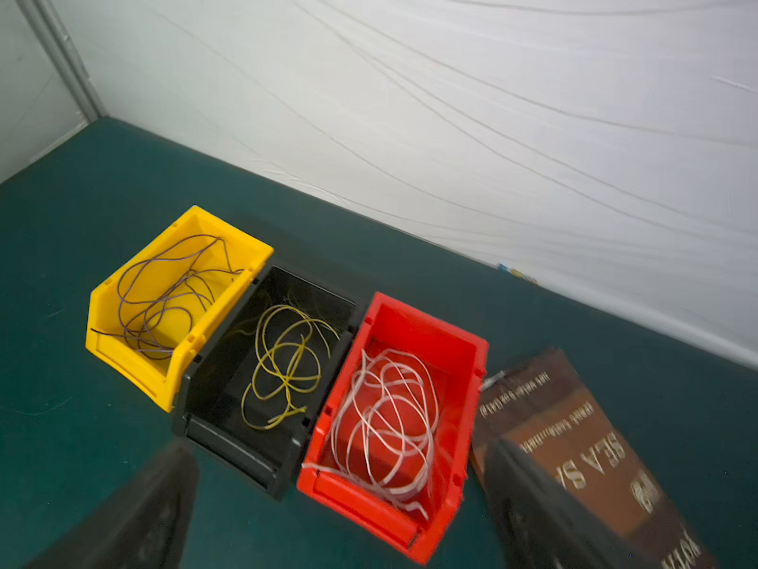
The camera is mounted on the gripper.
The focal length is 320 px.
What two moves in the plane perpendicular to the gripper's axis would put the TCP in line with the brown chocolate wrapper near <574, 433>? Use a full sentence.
To center the brown chocolate wrapper near <574, 433> on the tool axis, the gripper moves 24.6 cm to the right and 19.6 cm down.

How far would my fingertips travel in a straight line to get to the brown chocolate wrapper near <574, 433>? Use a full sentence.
From the end effector fingertips to the brown chocolate wrapper near <574, 433> it is 35.7 cm.

